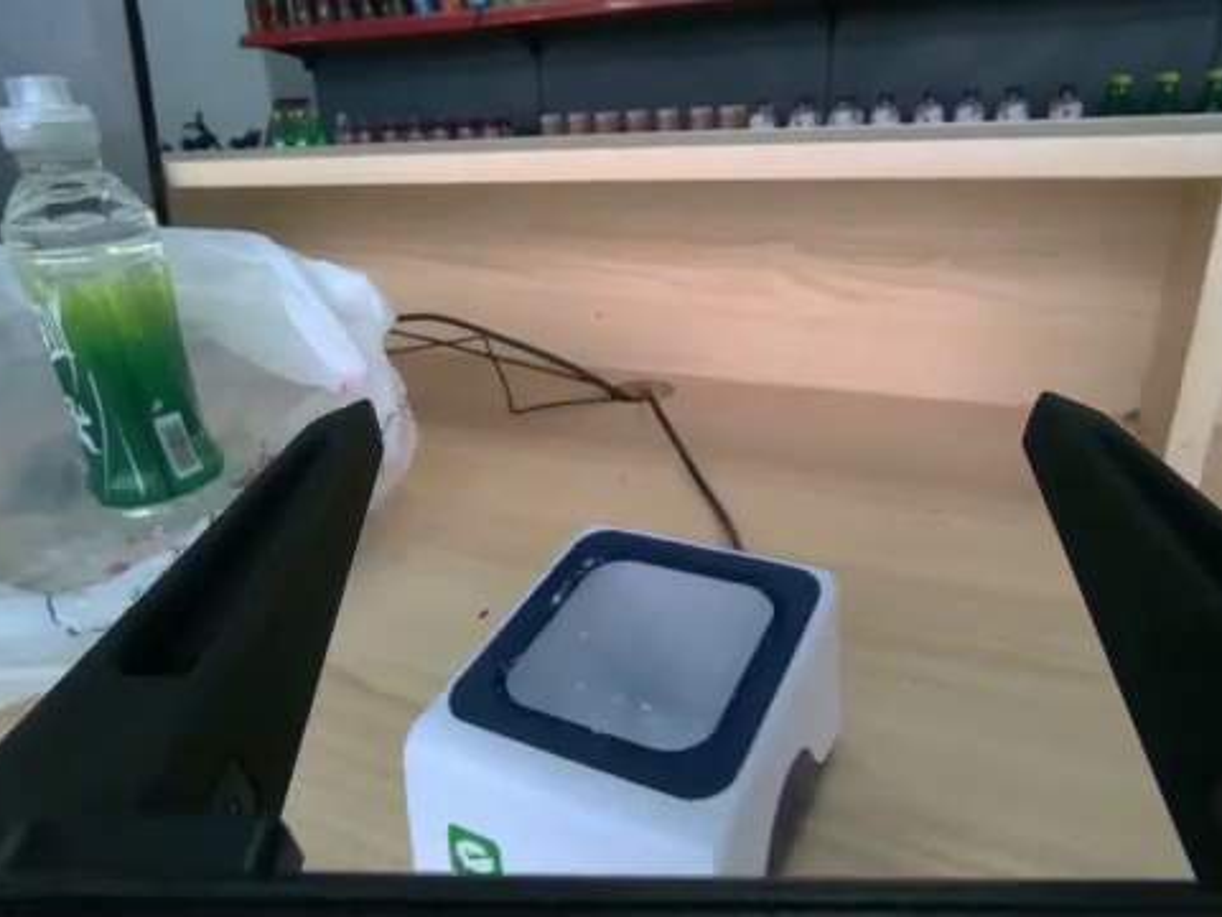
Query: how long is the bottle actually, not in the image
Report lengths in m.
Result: 0.23m.
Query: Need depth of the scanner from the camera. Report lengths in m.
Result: 0.23m.
